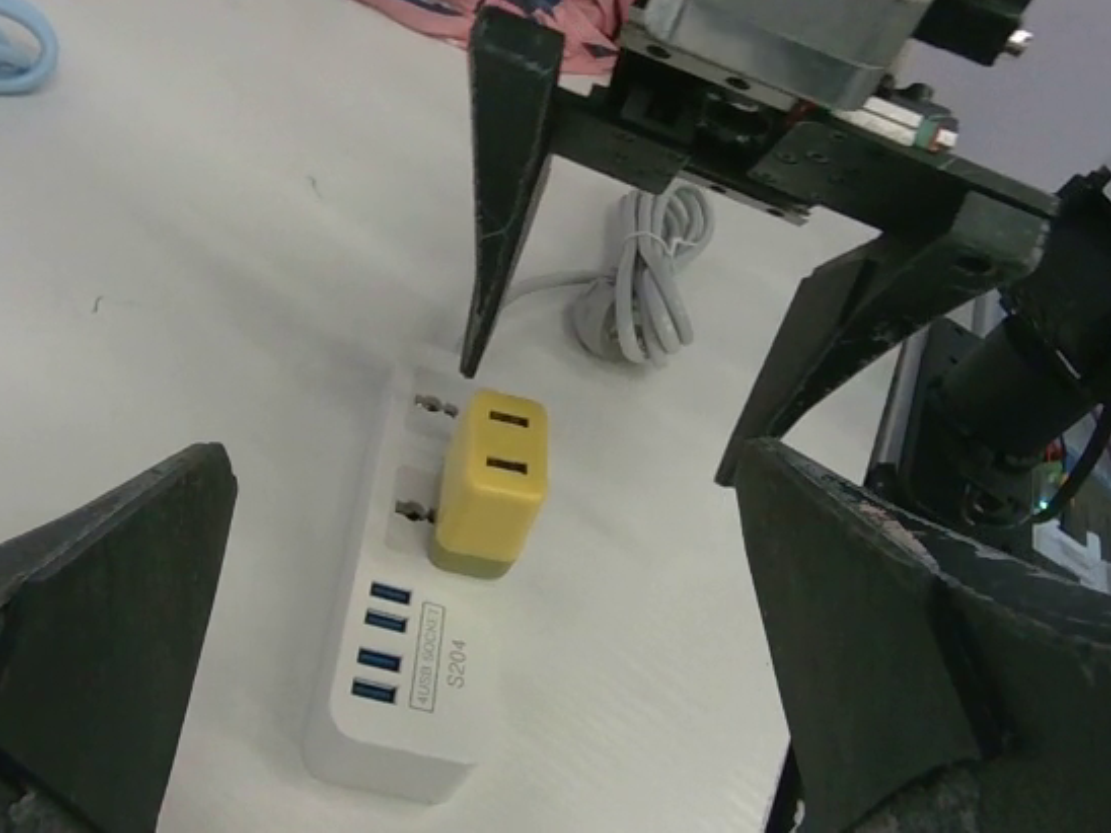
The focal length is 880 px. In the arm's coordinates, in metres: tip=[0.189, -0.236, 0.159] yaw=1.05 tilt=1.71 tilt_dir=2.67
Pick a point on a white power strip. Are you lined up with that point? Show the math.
White power strip: at (402, 706)
Where the gripper would land if it went straight down: (333, 768)
Gap right in the image ≈ 0.015 m
Gap up in the image ≈ 0.013 m
Image right, in the arm's axes = (cos(yaw), sin(yaw)) = (cos(1.05), sin(1.05)) = (0.498, 0.867)
Image up, in the arm's axes = (-sin(yaw), cos(yaw)) = (-0.867, 0.498)
Move = gap right × image right + gap up × image up = 0.015 × (0.498, 0.867) + 0.013 × (-0.867, 0.498) = (-0.004, 0.019) m
New position = tip + move = (0.189, -0.236) + (-0.004, 0.019) = (0.185, -0.217) m
Length of the move = √((-0.004)² + 0.019²) = 0.019 m
Lined up (within 0.02 m)? 0.019 < 0.02, so yes
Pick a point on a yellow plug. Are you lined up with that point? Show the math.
Yellow plug: at (497, 452)
Where the gripper would land if it went straight down: (333, 768)
Gap right in the image ≈ 0.028 m
Gap up in the image ≈ 0.071 m
Image right, in the arm's axes = (cos(yaw), sin(yaw)) = (cos(1.05), sin(1.05)) = (0.498, 0.867)
Image up, in the arm's axes = (-sin(yaw), cos(yaw)) = (-0.867, 0.498)
Move = gap right × image right + gap up × image up = 0.028 × (0.498, 0.867) + 0.071 × (-0.867, 0.498) = (-0.048, 0.060) m
New position = tip + move = (0.189, -0.236) + (-0.048, 0.060) = (0.141, -0.176) m
Length of the move = √((-0.048)² + 0.060²) = 0.077 m
Lined up (within 0.02 m)? 0.077 ≥ 0.02, so no
